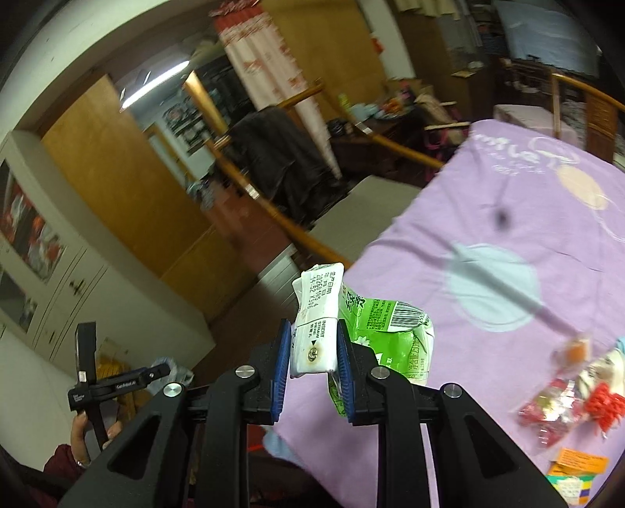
Can you see the crushed green-and-white drink carton? yes
Depth to the spot at pixel [308, 58], please. That's 130.0 cm.
How far does the pink-covered table at [508, 242] lie from the point of view of this shot? Don't guess: give skip if it isn't shown. Close to 28.6 cm.
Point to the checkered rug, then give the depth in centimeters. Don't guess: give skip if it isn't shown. skip
